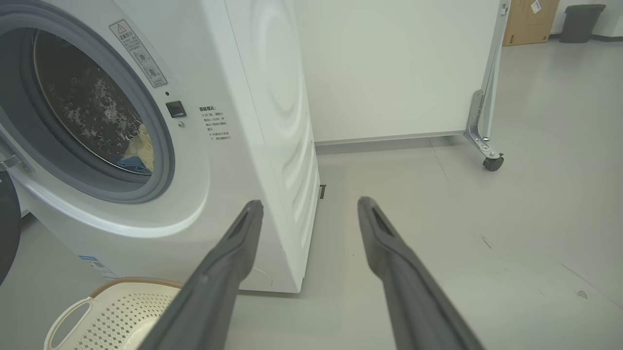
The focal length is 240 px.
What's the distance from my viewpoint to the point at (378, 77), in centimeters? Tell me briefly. The z-distance from the camera to the point at (378, 77) is 85 cm.
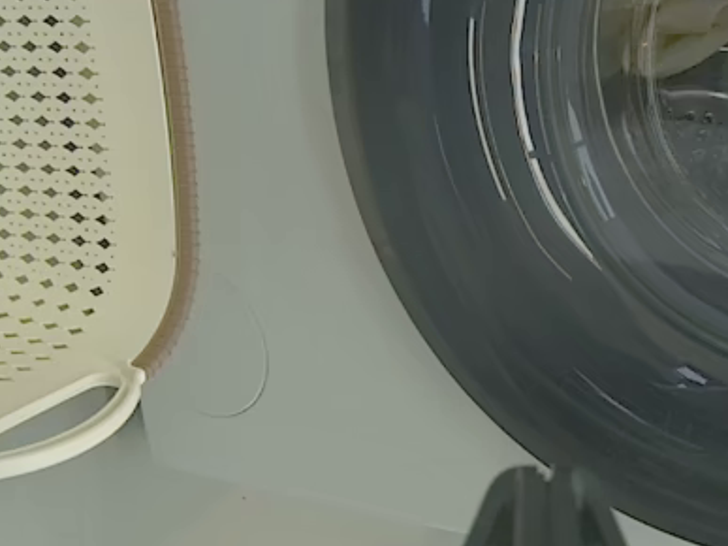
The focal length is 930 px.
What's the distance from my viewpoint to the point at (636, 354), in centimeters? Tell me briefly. The z-distance from the camera to the point at (636, 354) is 47 cm.
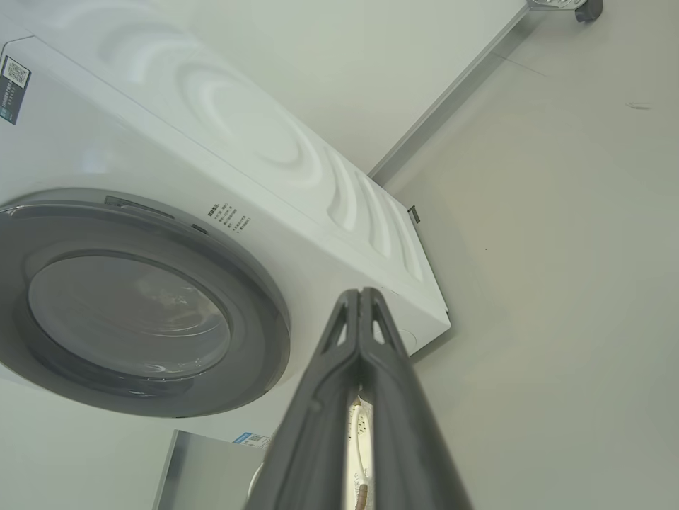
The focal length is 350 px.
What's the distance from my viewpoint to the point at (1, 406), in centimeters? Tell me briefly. The z-distance from the camera to the point at (1, 406) is 113 cm.
